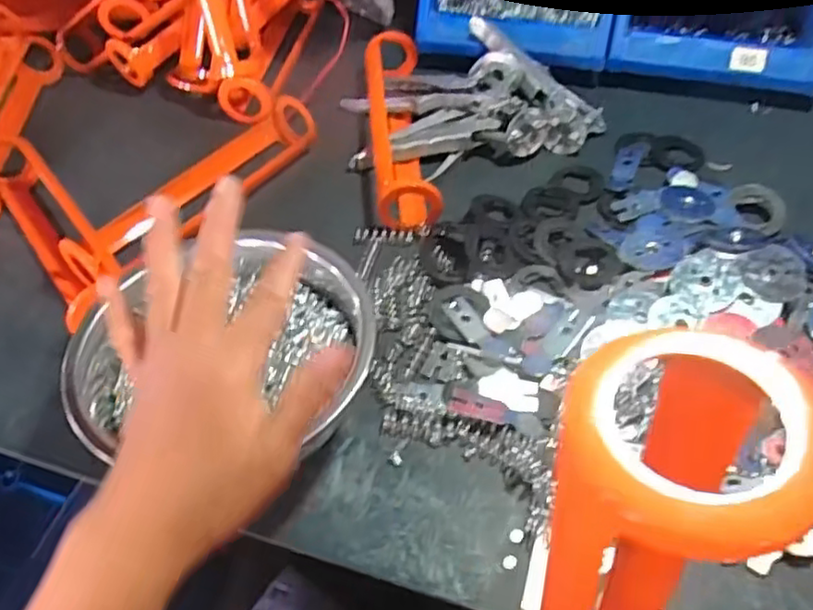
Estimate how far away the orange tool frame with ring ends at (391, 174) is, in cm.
62.7
